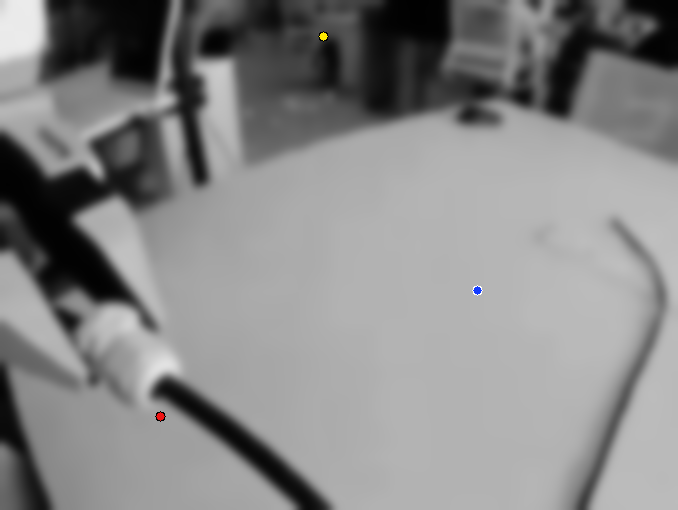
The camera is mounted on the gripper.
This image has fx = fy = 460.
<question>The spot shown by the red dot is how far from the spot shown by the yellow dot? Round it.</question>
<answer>181 in.</answer>
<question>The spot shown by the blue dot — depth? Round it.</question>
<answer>18 in.</answer>
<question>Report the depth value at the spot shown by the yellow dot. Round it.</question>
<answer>169 in.</answer>
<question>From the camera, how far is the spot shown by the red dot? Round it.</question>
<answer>13 in.</answer>
